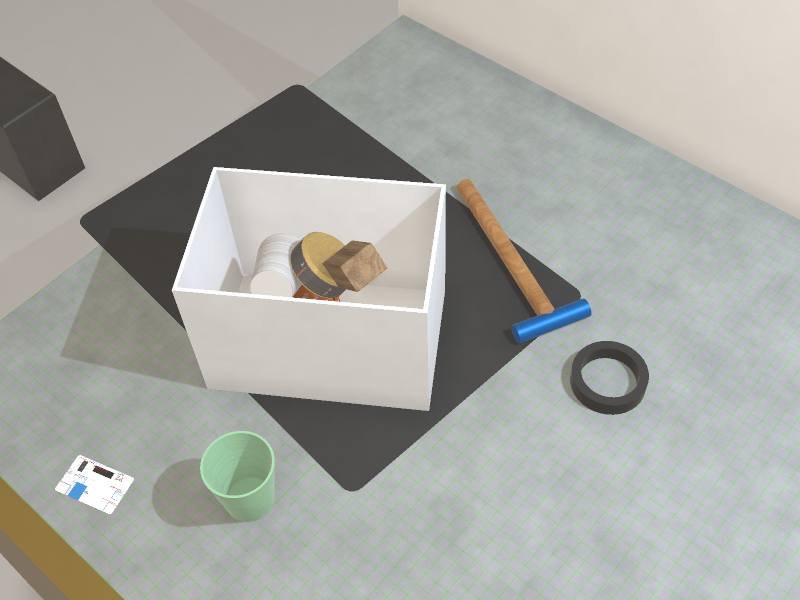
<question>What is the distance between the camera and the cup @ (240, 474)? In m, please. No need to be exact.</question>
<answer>That's 1.2 metres.</answer>
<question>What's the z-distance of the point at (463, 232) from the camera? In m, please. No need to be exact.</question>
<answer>It's 1.5 metres away.</answer>
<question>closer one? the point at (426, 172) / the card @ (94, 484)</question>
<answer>Going with the card @ (94, 484).</answer>
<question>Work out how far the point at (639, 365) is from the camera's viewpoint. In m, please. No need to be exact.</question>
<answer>It's about 1.3 metres away.</answer>
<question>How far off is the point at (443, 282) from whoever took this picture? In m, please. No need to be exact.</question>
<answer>Maybe 1.4 metres.</answer>
